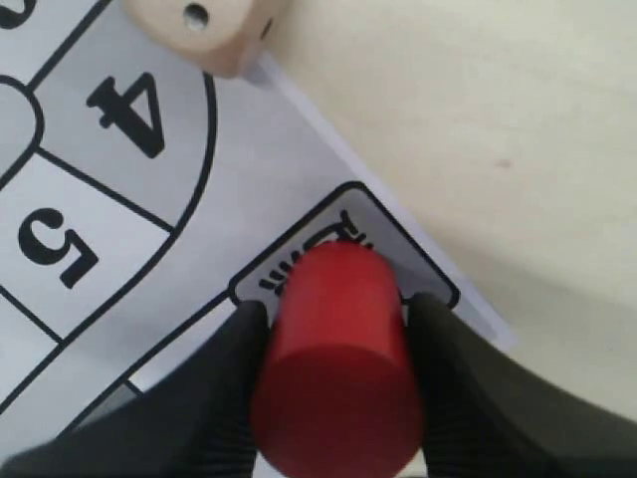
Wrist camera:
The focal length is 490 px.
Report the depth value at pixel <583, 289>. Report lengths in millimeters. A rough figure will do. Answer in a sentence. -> Pixel <583, 289> sits 140 millimeters from the camera.
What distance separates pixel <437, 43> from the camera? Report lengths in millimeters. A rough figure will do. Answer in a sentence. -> Relative to the camera, pixel <437, 43> sits at a depth of 124 millimeters.
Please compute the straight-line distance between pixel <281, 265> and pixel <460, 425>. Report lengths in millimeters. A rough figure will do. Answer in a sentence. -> In the real scene, pixel <281, 265> and pixel <460, 425> are separated by 76 millimeters, point to point.
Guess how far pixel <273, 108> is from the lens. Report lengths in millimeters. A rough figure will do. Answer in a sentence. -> From where the picture was taken, pixel <273, 108> is about 131 millimeters away.
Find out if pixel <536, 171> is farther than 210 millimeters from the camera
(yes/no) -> No.
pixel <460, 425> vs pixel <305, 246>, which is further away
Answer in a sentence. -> Between pixel <460, 425> and pixel <305, 246>, the object deeper in the scene is pixel <305, 246>.
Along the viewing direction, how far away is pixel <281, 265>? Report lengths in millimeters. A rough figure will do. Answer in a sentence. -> Along the camera's viewing axis, pixel <281, 265> is 144 millimeters out.
